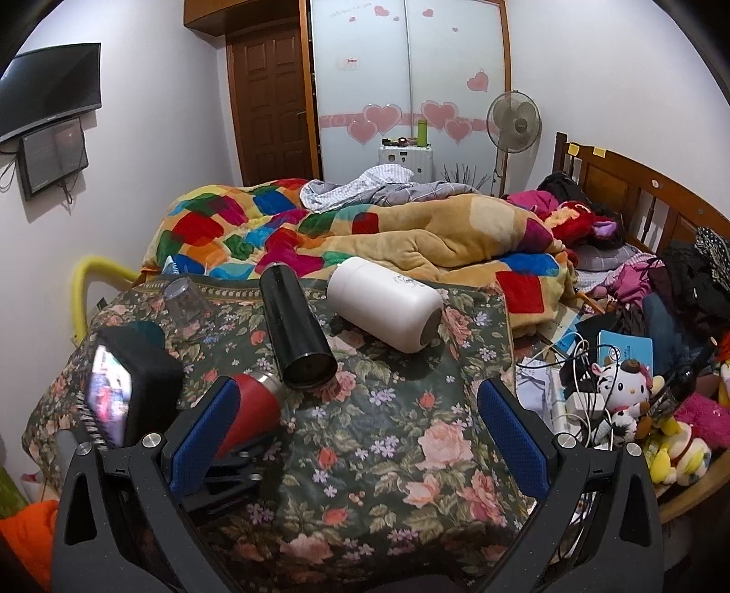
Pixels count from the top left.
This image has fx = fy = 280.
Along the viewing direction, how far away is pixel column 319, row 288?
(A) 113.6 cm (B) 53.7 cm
(B) 53.7 cm
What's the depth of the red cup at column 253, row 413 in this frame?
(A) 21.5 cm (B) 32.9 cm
(A) 21.5 cm
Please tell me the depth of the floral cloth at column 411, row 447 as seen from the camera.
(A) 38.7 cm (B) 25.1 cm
(B) 25.1 cm
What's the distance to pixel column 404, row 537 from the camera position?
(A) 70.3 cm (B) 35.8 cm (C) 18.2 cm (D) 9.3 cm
(C) 18.2 cm
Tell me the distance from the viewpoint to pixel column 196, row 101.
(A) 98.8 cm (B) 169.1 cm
(B) 169.1 cm
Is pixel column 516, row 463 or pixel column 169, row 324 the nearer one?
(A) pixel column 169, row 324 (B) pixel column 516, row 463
(B) pixel column 516, row 463
